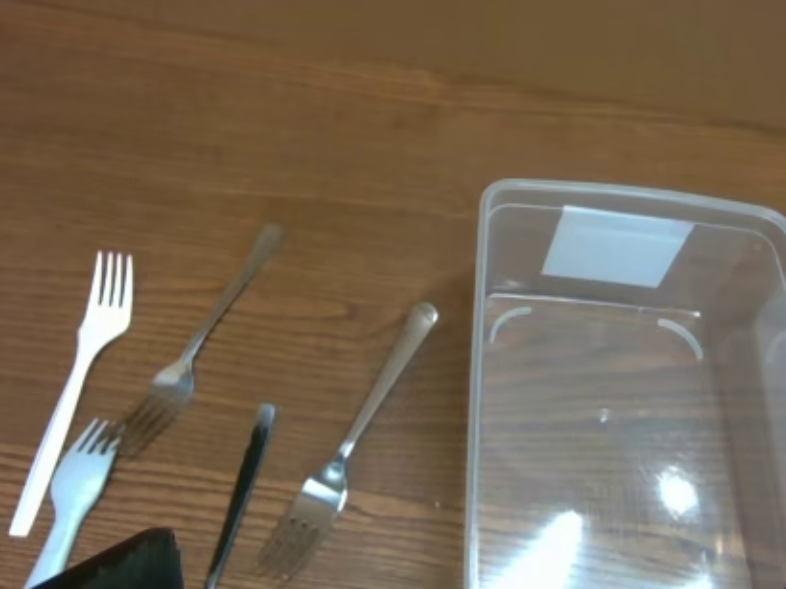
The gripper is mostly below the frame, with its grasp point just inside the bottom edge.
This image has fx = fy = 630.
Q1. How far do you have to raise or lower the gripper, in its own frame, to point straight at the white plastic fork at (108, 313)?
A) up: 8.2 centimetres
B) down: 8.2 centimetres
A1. B

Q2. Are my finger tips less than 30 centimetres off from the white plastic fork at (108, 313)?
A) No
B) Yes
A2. A

